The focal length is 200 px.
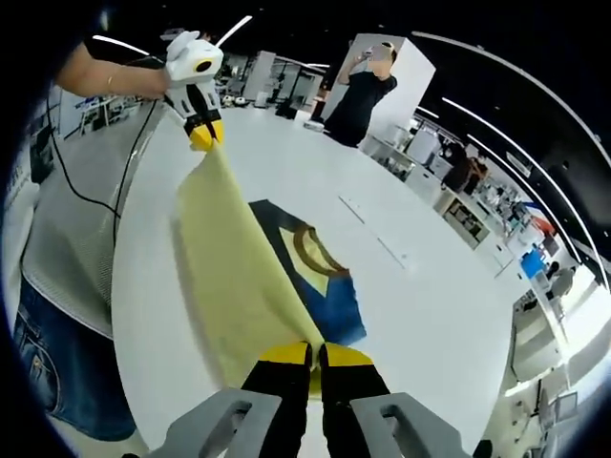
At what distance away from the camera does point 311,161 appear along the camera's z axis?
0.72 m

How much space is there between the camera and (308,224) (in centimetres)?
44.1

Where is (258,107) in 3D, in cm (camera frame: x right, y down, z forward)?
(-46.7, -118.6, 138.0)

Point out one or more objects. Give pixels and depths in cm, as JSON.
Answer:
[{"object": "yellow fabric", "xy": [229, 277], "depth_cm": 16.5}, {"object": "strip", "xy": [368, 224], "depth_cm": 52.7}]

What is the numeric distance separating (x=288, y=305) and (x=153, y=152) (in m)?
0.71

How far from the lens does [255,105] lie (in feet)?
4.54

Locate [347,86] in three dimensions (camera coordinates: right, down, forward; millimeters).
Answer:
(563, -2583, 2470)

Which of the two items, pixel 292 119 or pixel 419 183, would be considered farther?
pixel 419 183

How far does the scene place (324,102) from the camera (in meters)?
3.00

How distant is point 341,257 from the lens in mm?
402

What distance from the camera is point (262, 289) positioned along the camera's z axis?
0.468ft

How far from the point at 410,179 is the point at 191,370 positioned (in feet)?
8.43

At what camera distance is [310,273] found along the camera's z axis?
1.100 ft

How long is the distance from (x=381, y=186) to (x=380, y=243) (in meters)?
0.41

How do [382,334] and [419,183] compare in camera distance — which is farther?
[419,183]

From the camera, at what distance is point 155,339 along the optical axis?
175mm

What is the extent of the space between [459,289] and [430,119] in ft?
19.83

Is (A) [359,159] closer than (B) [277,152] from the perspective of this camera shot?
No
